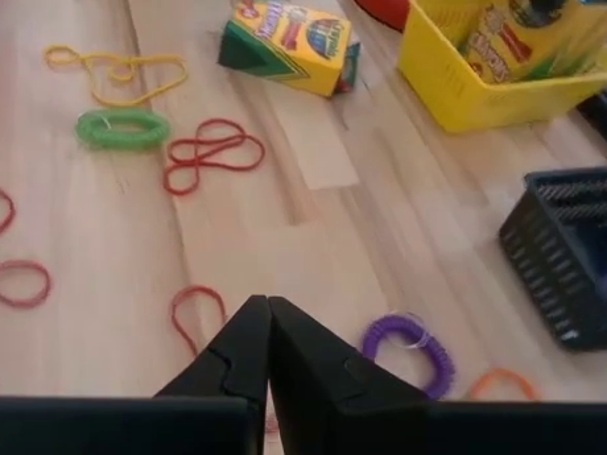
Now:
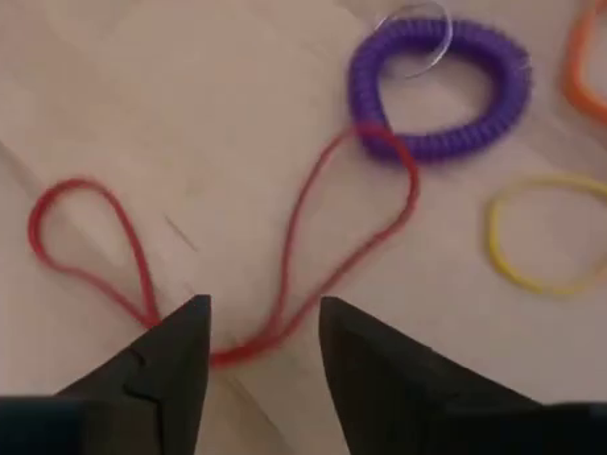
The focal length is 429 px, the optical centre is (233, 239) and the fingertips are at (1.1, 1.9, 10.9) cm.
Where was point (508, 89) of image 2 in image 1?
[440, 381]
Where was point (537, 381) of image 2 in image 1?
out of view
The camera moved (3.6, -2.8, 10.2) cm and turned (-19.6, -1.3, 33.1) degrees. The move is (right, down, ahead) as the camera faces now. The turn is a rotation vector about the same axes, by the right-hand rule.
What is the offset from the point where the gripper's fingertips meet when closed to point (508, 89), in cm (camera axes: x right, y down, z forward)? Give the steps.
Same point in image 1: (440, 381)
Lens distortion: small
Corrected for the turn = (440, 381) rotated by (19.6, 1.3, -33.1) degrees = (454, 100)
Parallax in x = 454 - 508 = -54 px
Pixels from centre = 454 - 233 = 221 px
Depth = (focal length * move right - pixels from centre * move ahead) / parallax = (429 * 3.6 - 221 * 10.2) / (-54) = (1544.4 - 2254.2) / (-54) = -709.8 / (-54) = 13.1 cm
Right of the camera ≈ 8.5 cm
Down from the camera ≈ -4.7 cm
Offset = (right, down, depth) - fingertips = (8.5, -4.7, 13.1) - (1.1, 1.9, 10.9) = (7.4, -6.6, 2.2) cm
If I closed now, would that point be between the fingertips? no
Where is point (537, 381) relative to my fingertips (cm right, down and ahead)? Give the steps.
Same point in image 1: out of view, so can't triangulate
Depth by eye ≈ 11.3 cm
Right of the camera = (x - centre x) * depth / focal length = (537 - 233) * 11.3 / 429 = 8.0 cm
Down from the camera = (y - centre y) * depth / focal length = (381 - 239) * 11.3 / 429 = 3.7 cm
Offset = (right, down, depth) - fingertips = (8.0, 3.7, 11.3) - (1.1, 1.9, 10.9) = (6.9, 1.8, 0.4) cm
If I closed now, would that point be between the fingertips? no
